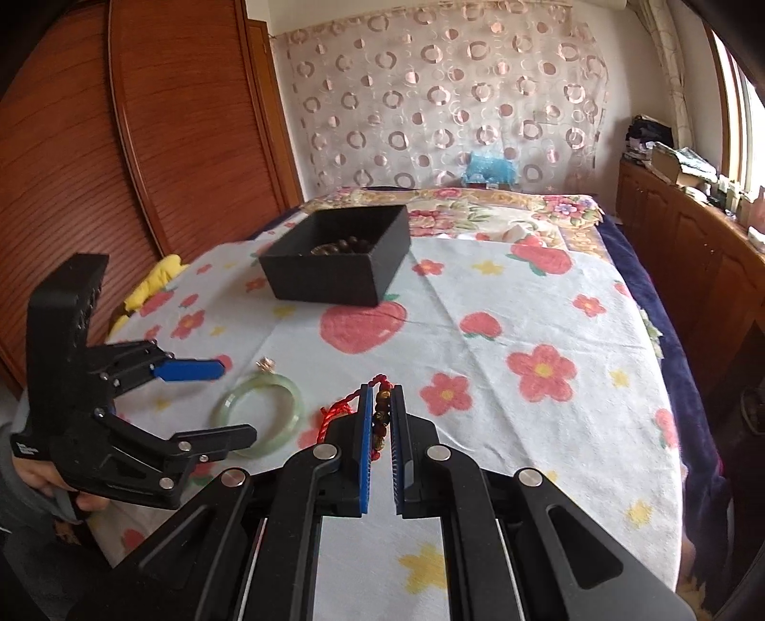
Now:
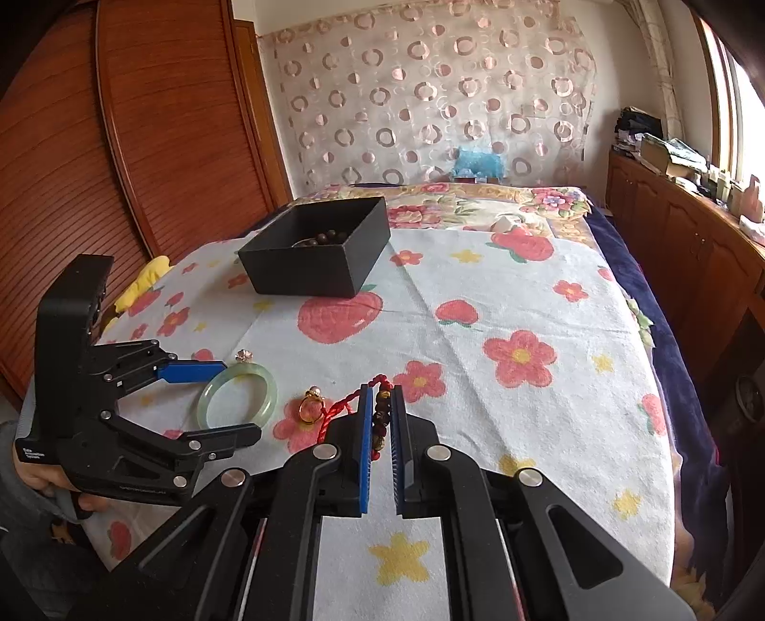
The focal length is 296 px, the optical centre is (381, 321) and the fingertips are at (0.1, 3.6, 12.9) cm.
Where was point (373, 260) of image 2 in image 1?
[394, 268]
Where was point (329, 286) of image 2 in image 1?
[353, 294]
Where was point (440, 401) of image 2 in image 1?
[467, 415]
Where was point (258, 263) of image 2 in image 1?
[280, 269]
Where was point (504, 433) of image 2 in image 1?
[528, 446]
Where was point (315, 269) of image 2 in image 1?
[338, 277]
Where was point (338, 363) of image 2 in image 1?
[364, 374]
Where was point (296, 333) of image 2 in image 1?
[320, 342]
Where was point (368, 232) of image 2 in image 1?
[391, 241]
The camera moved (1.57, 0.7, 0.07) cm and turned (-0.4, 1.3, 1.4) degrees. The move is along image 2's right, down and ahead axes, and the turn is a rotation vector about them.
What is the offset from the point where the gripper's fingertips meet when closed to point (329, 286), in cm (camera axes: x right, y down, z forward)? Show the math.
Match in image 1: (353, 294)
Lens distortion: small
Corrected for the turn = (353, 294) rotated by (0.4, -1.3, -1.4) degrees = (346, 293)
Disparity in x = 346 - 329 = 17 px
Pixels from centre = 346 - 381 = -35 px
Depth = (focal length * move right - pixels from centre * move ahead) / disparity = (296 * 1.57 - (-35) * 0.07) / 17 = (464.72 - (-2.45)) / 17 = 467.17 / 17 = 27.5 cm
Right of the camera: about -4.9 cm
Down from the camera: about -3.4 cm
From the fingertips = (right, down, depth) - fingertips = (-4.9, -3.4, 27.5) - (0.1, 3.6, 12.9) = (-5.0, -7.0, 14.6) cm
Between the fingers? no
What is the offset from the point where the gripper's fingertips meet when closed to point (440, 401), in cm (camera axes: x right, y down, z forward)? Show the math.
Match in image 1: (467, 415)
Lens distortion: too large to triangulate
Estimated depth: about 17.9 cm
Right of the camera: about 3.8 cm
Down from the camera: about 5.1 cm
From the fingertips = (right, down, depth) - fingertips = (3.8, 5.1, 17.9) - (0.1, 3.6, 12.9) = (3.7, 1.5, 5.0) cm
Between the fingers? no
